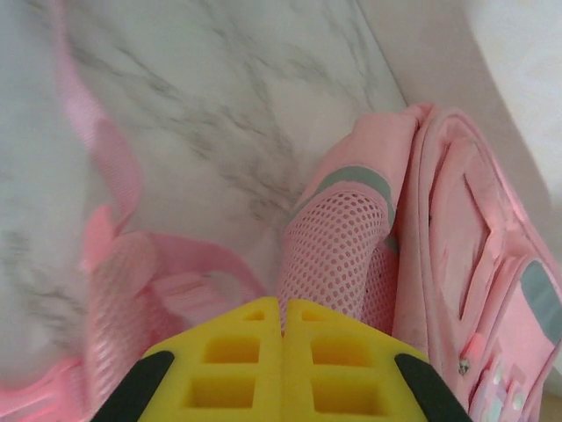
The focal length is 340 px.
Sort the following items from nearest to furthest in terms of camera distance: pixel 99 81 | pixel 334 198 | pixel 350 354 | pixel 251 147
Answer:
pixel 350 354 < pixel 334 198 < pixel 99 81 < pixel 251 147

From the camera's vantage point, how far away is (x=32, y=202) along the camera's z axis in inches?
5.61

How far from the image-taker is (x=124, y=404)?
1.99 inches

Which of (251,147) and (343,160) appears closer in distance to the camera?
(343,160)

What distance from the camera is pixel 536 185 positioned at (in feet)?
1.157

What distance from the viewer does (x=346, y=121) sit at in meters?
0.291

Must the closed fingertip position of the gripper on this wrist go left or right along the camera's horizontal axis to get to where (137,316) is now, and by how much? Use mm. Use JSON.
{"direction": "left", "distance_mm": 64}

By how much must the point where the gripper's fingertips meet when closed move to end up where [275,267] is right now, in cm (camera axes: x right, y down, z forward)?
(-0.4, 0.9, 13.3)

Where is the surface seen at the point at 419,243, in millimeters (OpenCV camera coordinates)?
(66, 16, 161)

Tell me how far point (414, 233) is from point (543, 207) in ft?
0.985

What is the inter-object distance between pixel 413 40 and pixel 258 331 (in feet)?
1.070

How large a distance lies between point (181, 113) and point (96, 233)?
0.257 feet

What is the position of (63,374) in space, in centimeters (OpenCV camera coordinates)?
(-9.2, 7.0, 14.5)

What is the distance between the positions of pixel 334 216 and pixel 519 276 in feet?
0.701

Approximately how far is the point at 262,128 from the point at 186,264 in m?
0.103

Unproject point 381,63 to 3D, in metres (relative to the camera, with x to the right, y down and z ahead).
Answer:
(0.099, -0.142, 0.334)

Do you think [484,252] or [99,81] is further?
[484,252]

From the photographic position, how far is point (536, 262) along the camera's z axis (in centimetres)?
27.3

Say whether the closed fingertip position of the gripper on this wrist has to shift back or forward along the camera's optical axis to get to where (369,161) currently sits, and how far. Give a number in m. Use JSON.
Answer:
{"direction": "forward", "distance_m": 0.064}

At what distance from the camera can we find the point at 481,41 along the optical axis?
11.24 inches

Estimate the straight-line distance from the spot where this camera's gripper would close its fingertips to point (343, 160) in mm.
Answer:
92

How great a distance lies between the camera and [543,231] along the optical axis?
1.275 feet

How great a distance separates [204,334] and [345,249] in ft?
0.221

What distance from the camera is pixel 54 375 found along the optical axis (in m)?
0.143

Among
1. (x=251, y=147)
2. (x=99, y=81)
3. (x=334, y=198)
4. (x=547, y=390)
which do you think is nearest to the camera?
(x=334, y=198)

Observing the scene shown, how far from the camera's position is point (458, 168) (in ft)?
0.695

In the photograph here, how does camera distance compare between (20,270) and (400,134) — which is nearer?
(20,270)
